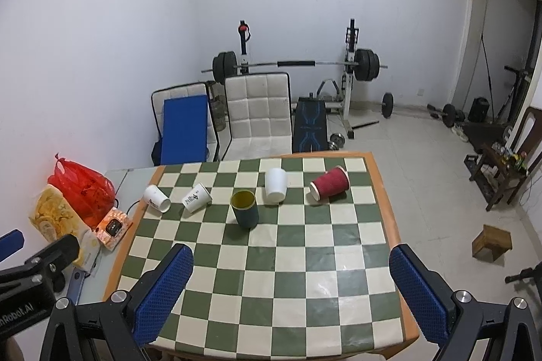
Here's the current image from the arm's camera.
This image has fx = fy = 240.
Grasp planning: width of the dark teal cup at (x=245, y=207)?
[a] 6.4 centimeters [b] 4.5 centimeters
[a]
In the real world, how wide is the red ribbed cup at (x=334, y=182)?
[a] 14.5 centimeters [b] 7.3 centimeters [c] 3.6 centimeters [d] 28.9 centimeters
[b]
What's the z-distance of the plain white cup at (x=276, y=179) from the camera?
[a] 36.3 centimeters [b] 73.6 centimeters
[b]
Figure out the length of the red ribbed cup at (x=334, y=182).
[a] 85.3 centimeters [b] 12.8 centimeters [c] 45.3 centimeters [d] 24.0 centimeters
[b]
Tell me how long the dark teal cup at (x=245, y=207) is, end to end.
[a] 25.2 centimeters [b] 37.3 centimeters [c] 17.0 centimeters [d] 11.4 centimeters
[d]
